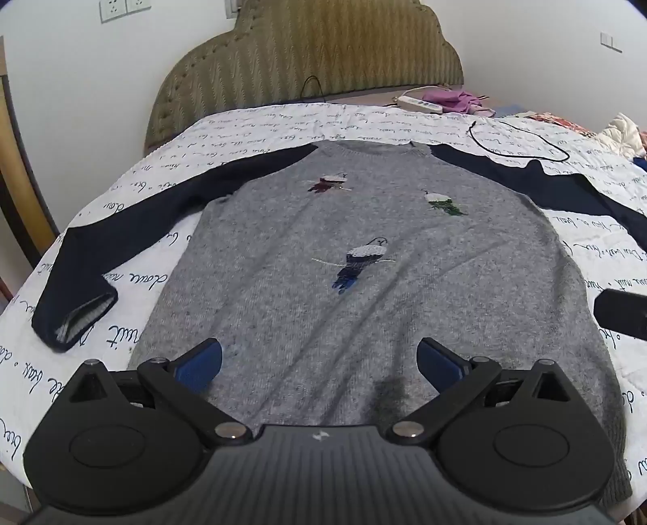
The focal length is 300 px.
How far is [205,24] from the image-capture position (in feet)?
2.455

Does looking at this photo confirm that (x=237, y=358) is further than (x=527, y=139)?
No

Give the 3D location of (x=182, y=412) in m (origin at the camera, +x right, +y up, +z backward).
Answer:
(-0.035, -0.036, -0.065)

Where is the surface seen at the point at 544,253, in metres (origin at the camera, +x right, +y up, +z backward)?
(0.244, 0.017, -0.263)

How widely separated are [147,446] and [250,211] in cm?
30.5

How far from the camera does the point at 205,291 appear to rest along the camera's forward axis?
241mm

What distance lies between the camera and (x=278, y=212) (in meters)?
0.333

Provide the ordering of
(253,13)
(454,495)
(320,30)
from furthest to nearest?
(320,30) → (253,13) → (454,495)

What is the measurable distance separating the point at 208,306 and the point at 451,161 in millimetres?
426

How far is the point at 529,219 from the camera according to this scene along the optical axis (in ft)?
1.037

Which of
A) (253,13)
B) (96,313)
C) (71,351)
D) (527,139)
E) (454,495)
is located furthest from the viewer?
(253,13)

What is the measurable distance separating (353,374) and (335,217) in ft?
0.593

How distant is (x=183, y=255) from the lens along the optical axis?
0.903 ft

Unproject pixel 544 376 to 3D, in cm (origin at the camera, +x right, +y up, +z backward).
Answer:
(7.4, -3.6, -7.5)

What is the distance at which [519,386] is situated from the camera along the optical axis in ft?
0.266

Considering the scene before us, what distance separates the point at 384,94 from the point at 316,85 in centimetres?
38.3

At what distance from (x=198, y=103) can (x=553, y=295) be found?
1.082m

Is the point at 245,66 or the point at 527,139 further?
the point at 245,66

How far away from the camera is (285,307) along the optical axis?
22.8cm

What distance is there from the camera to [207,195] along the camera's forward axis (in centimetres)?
34.9

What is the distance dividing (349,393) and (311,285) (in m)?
0.100

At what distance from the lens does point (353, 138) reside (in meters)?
0.545
